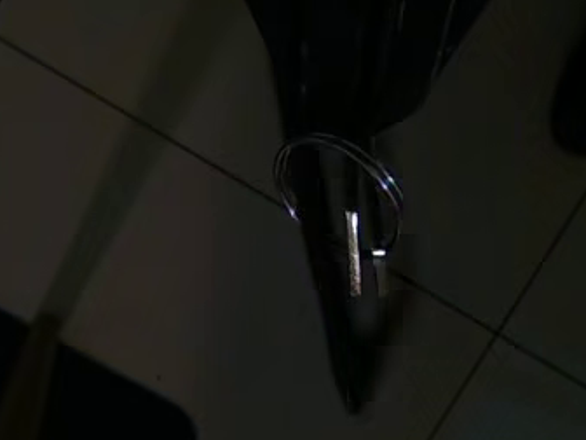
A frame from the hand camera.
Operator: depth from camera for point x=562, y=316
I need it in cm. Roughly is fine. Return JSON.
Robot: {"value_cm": 66}
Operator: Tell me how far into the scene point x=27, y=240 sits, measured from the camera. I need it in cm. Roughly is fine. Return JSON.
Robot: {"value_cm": 66}
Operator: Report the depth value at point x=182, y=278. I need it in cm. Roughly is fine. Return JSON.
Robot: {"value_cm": 67}
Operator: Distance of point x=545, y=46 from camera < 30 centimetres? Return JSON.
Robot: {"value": false}
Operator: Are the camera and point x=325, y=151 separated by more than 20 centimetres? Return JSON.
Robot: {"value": false}
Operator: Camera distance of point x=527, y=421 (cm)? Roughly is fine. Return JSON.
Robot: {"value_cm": 68}
